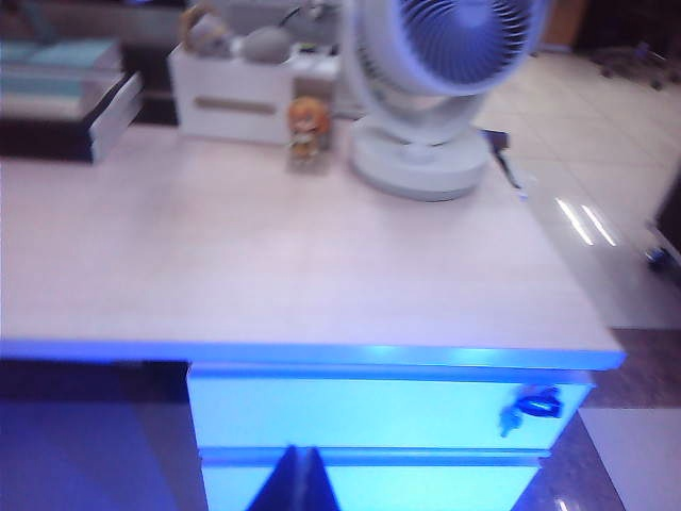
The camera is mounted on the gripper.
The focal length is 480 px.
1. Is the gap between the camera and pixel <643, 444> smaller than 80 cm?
No
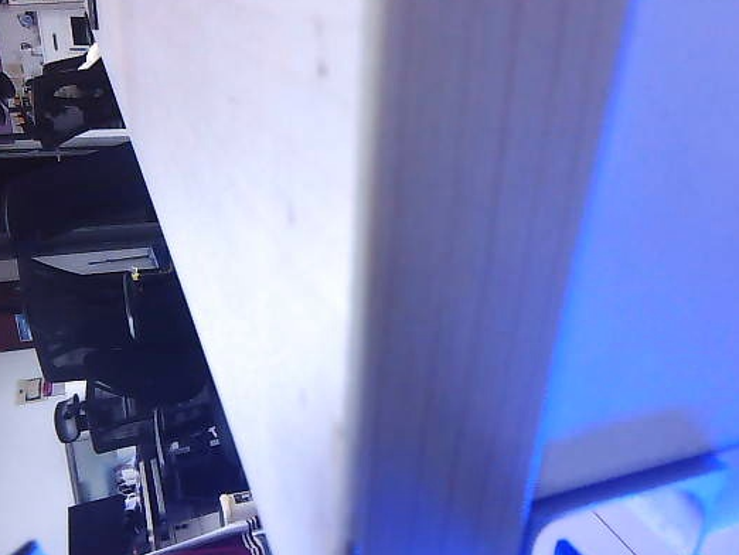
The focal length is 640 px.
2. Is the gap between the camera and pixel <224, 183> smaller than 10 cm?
No
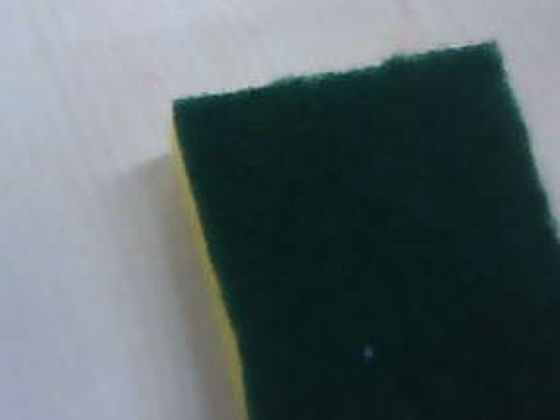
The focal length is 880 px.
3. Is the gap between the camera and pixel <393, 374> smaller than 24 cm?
Yes
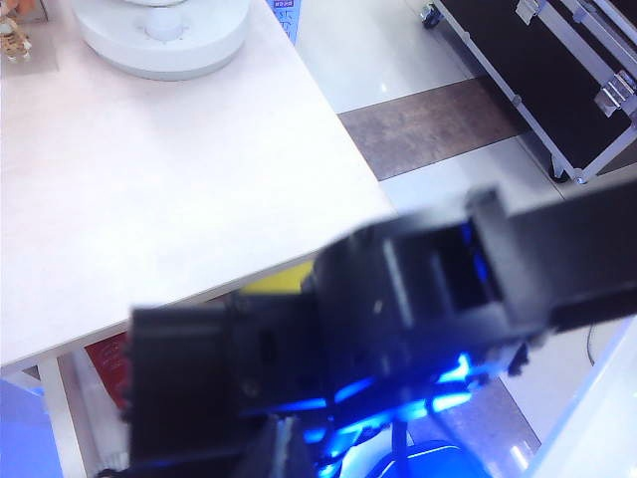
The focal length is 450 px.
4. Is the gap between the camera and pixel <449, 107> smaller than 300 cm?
Yes
